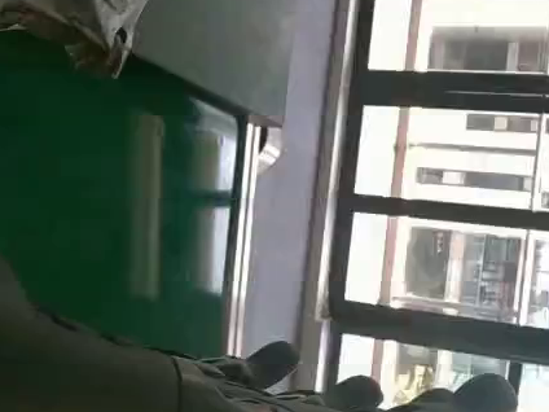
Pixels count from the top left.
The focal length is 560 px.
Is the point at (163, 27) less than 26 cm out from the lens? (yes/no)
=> No
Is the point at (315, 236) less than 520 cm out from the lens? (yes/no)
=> Yes
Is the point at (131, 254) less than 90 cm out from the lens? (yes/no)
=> Yes
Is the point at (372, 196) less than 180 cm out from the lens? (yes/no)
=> No
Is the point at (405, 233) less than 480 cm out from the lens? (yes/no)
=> Yes
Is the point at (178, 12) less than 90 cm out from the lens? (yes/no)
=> Yes
